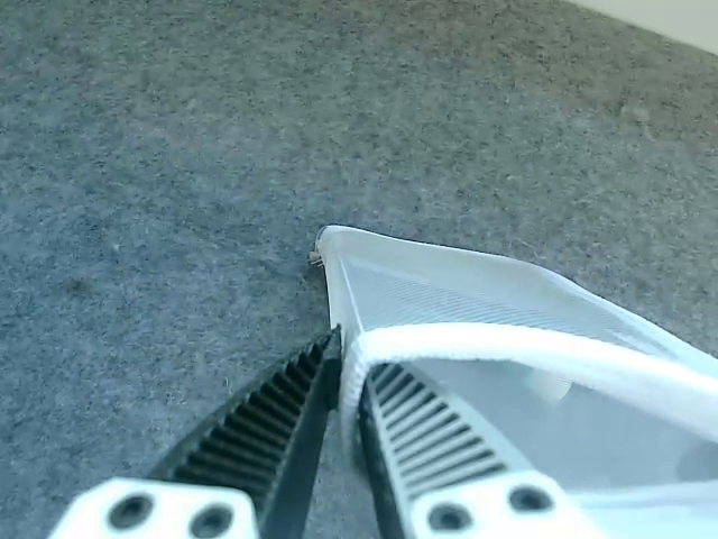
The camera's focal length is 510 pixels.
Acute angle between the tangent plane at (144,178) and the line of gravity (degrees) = 90
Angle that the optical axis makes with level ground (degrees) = 66
